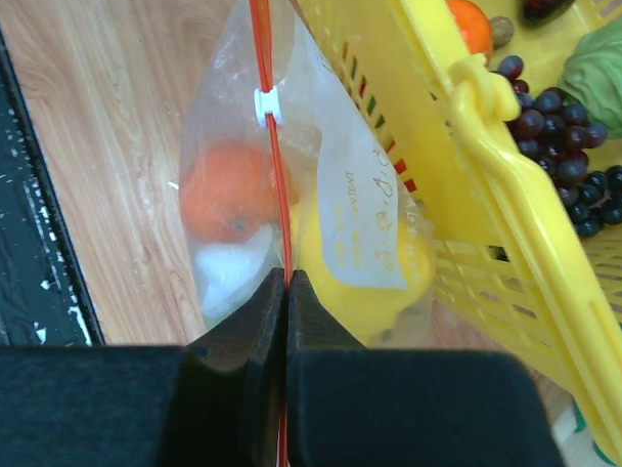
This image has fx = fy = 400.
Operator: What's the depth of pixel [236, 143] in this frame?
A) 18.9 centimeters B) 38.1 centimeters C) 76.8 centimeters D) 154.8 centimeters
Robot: A) 18.9 centimeters
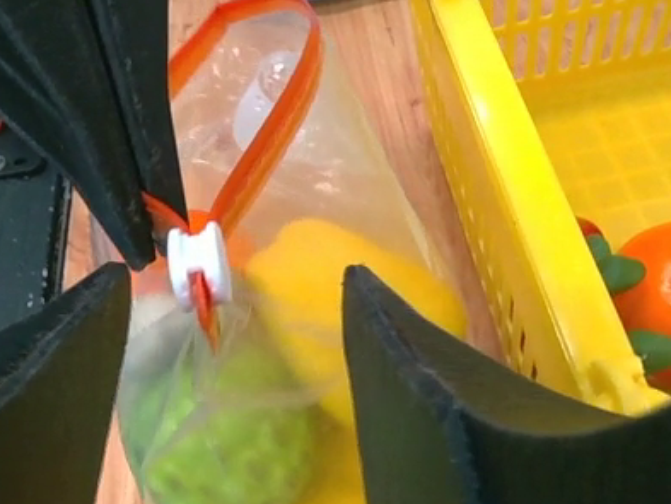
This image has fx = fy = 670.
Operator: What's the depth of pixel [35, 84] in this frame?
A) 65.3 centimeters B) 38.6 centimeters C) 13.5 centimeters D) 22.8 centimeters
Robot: C) 13.5 centimeters
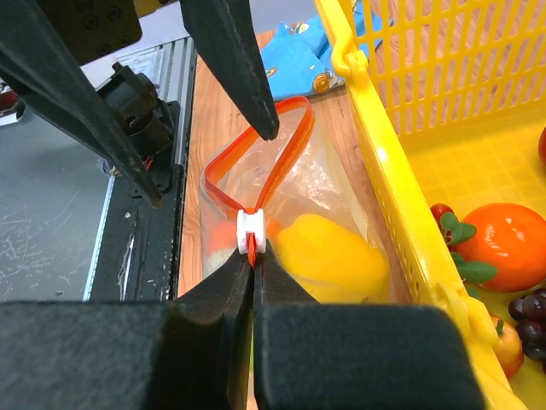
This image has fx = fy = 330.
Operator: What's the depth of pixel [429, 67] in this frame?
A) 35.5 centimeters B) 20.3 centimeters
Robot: A) 35.5 centimeters
